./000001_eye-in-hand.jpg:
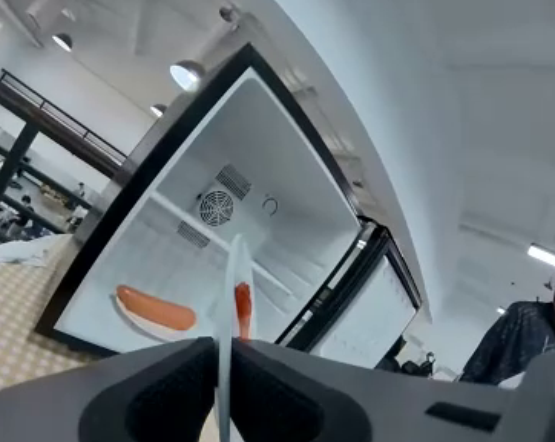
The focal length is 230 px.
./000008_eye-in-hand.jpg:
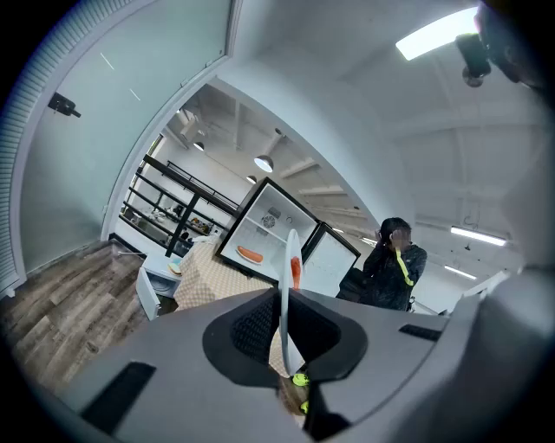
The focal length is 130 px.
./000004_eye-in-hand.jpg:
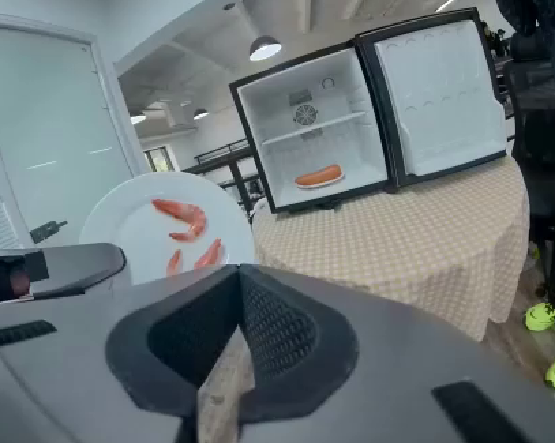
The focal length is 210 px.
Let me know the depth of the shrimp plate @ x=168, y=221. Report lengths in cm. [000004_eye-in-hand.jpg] around 17.2 centimeters
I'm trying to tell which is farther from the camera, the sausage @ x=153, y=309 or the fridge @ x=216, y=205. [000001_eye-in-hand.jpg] the fridge
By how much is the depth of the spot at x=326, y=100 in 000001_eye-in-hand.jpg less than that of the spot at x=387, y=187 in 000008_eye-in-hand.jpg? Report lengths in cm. 51.7 centimeters
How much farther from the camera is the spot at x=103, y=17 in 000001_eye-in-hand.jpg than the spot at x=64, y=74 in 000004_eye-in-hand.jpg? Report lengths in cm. 186.3 centimeters
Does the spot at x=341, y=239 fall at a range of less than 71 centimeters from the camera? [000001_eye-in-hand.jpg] yes
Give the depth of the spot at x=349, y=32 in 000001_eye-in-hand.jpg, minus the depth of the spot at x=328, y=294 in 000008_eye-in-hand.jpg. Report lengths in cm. 52.3 centimeters
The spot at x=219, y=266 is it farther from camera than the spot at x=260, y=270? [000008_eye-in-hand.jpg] no
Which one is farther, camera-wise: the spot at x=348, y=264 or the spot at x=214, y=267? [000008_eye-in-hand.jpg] the spot at x=348, y=264
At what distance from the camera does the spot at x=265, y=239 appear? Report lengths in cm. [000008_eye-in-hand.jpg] around 88.4 centimeters
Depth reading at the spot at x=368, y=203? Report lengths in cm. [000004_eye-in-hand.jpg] around 64.8 centimeters
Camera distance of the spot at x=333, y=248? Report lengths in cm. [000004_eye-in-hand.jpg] around 53.2 centimeters
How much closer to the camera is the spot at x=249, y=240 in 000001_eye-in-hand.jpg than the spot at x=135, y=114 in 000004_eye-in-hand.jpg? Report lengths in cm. 261.6 centimeters
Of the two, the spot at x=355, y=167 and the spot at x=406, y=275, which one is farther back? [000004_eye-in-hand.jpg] the spot at x=355, y=167
